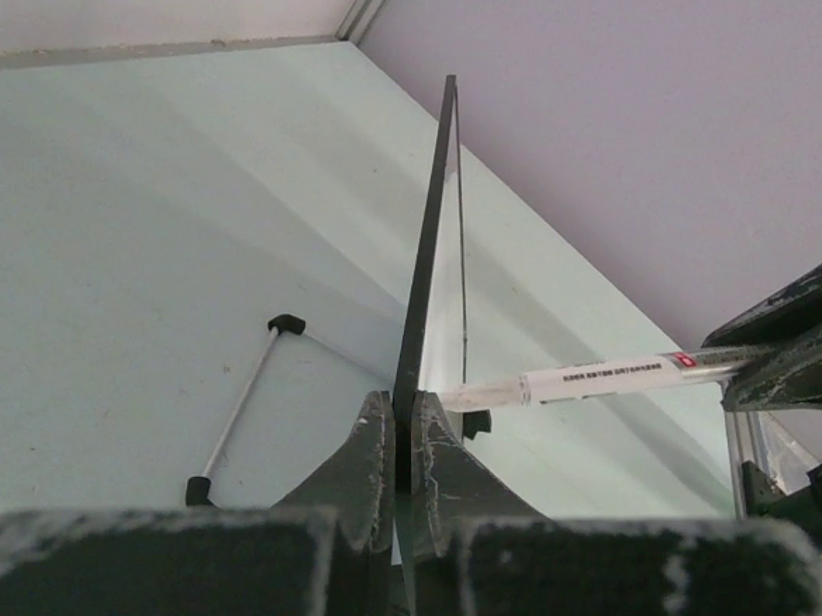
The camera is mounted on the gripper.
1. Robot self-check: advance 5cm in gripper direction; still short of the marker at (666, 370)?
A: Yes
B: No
B: No
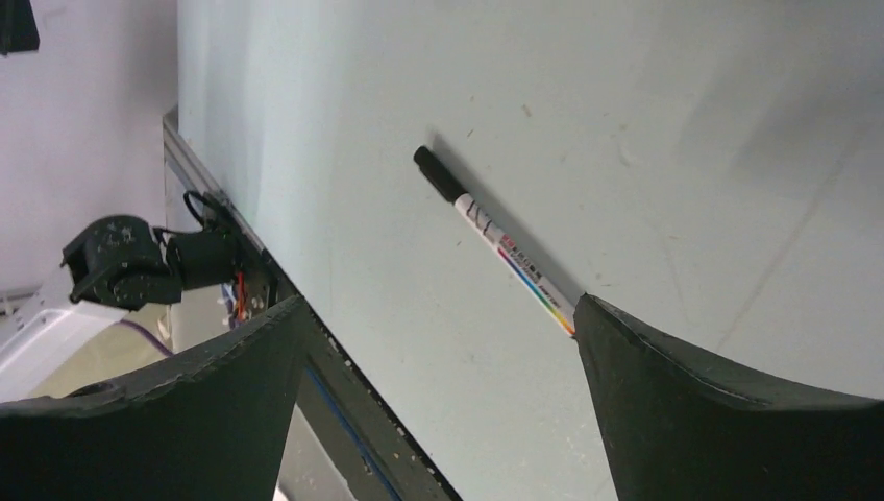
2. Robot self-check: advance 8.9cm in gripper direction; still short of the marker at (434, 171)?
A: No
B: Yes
B: Yes
